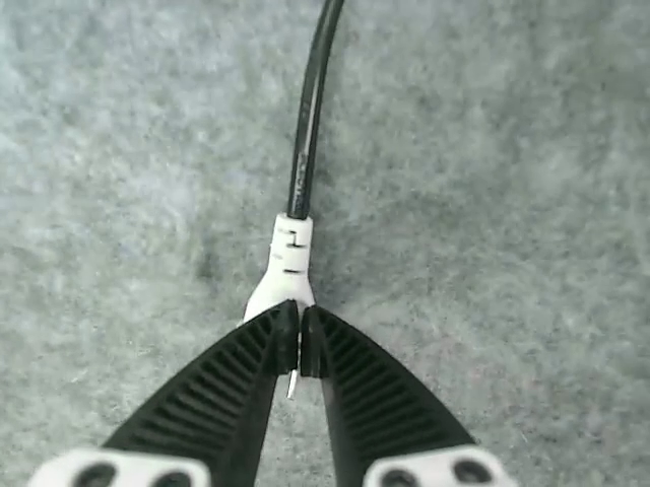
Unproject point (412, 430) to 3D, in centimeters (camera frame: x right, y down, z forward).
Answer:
(1.4, 3.5, 8.5)

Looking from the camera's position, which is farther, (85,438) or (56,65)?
(85,438)

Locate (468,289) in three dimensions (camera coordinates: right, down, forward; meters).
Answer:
(0.037, 0.013, 0.127)

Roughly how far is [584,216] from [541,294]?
0.02 metres

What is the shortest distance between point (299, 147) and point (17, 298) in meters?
0.09

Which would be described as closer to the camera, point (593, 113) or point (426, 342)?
point (593, 113)

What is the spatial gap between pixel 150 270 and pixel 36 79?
2.11 inches

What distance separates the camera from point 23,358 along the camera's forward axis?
13.7 cm

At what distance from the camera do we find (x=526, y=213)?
0.12m

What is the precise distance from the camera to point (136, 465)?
0.236 ft

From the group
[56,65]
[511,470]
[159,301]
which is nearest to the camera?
[56,65]

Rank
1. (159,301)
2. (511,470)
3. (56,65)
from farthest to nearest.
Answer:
(511,470), (159,301), (56,65)

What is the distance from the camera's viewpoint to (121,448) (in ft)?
0.25

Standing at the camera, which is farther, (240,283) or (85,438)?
(85,438)

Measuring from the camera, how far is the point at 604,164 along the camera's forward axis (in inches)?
4.50

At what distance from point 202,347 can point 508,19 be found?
11.7 cm

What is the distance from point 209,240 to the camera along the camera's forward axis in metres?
0.12

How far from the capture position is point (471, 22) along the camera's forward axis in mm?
104

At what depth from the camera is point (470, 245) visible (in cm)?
12.3

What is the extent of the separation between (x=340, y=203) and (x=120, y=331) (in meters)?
0.07

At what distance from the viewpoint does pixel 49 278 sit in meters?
0.13

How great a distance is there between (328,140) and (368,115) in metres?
0.01

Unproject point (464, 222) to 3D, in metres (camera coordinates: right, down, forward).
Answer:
(0.034, -0.006, 0.120)
